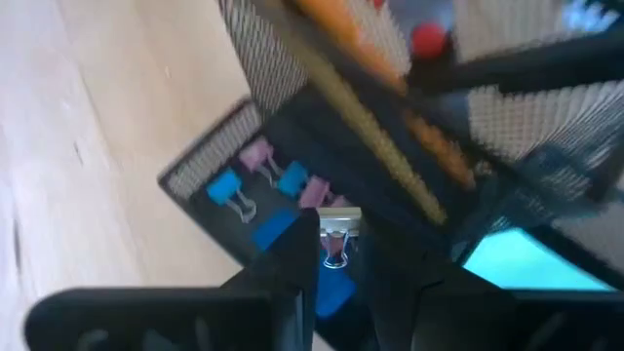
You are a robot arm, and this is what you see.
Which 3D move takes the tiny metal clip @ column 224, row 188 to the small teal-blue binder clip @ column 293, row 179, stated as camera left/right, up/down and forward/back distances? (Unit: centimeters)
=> 3.3 cm right / 0.4 cm up / 0.1 cm forward
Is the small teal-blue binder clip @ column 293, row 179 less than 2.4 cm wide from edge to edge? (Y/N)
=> Y
